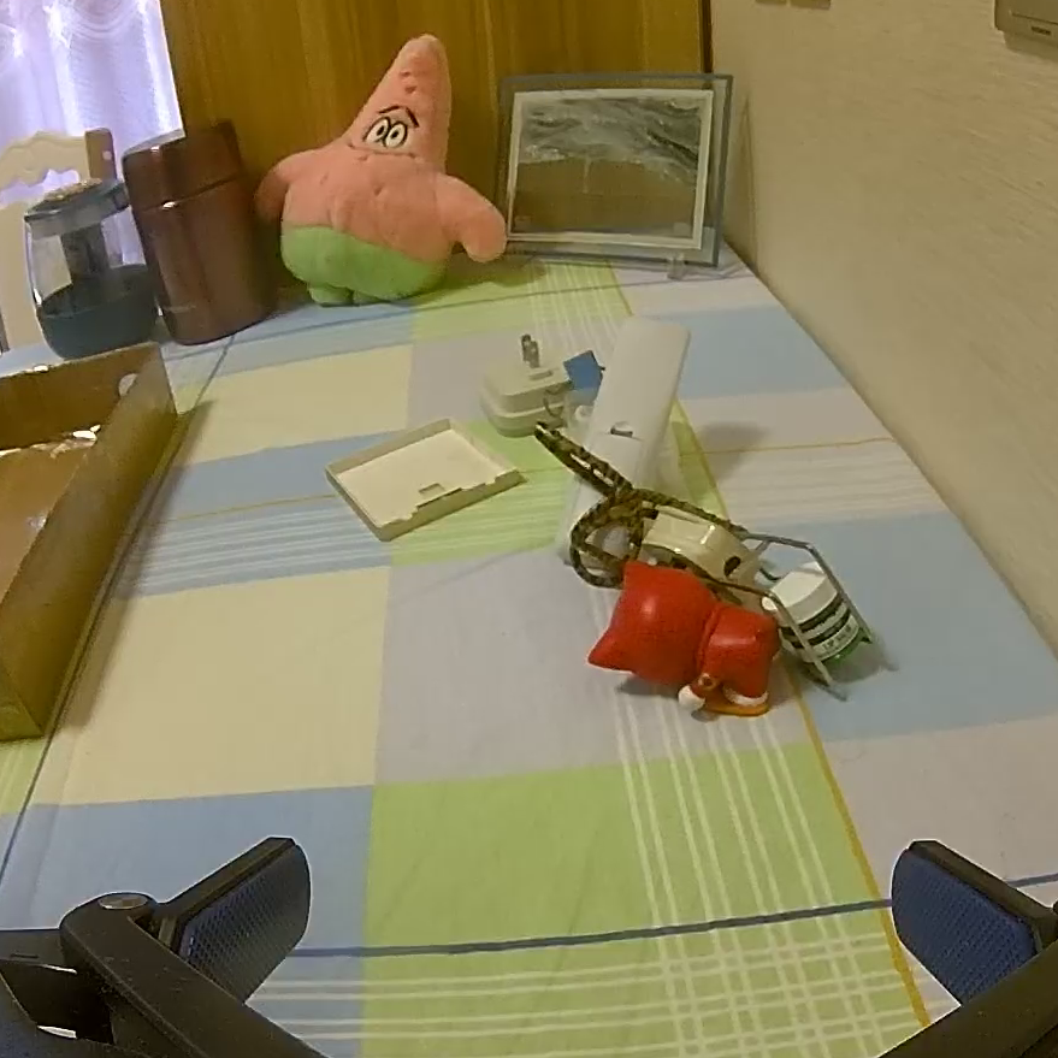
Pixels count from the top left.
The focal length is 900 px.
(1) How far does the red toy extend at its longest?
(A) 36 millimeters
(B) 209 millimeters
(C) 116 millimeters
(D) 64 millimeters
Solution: (D) 64 millimeters
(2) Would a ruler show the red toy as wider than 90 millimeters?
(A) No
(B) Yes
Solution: (A) No
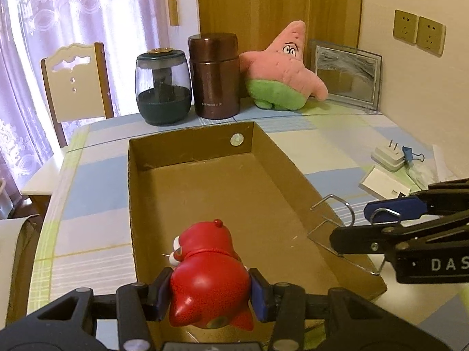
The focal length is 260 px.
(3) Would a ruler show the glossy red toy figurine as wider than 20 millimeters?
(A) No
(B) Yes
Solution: (B) Yes
